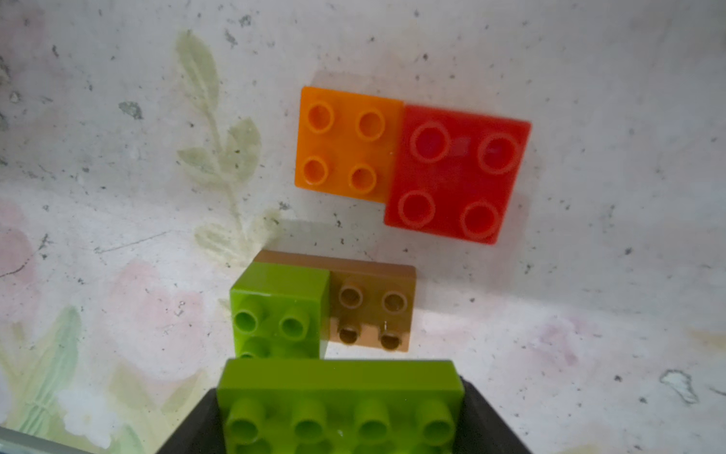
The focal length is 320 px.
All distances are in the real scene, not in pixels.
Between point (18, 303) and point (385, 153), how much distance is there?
20.4cm

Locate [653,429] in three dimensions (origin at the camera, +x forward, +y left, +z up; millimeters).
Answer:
(147, -119, -78)

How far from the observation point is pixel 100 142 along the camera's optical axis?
0.401 feet

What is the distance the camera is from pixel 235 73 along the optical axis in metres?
0.110

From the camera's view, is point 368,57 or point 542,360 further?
point 542,360

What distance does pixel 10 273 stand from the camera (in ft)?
0.492

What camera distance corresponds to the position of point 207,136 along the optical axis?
118 mm

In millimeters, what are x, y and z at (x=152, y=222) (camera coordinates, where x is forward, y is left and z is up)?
(133, 91, 2)

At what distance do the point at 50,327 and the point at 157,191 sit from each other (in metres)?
0.108

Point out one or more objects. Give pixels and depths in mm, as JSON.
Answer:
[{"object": "short green brick", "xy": [277, 310], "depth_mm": 109}, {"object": "brown brick", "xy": [372, 316], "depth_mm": 127}, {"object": "long green lego brick", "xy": [339, 429], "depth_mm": 87}, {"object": "red brick", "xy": [458, 171], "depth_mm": 86}]

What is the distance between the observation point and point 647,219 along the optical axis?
117 millimetres

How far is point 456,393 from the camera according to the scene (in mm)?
87

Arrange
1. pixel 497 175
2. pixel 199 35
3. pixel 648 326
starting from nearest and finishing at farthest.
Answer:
pixel 497 175, pixel 199 35, pixel 648 326

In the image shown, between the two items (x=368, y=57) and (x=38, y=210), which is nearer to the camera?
(x=368, y=57)

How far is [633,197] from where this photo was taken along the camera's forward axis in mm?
115

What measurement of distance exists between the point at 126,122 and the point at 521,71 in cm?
14.3

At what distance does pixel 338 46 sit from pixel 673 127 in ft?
0.348

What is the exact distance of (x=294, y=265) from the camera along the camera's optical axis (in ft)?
0.412
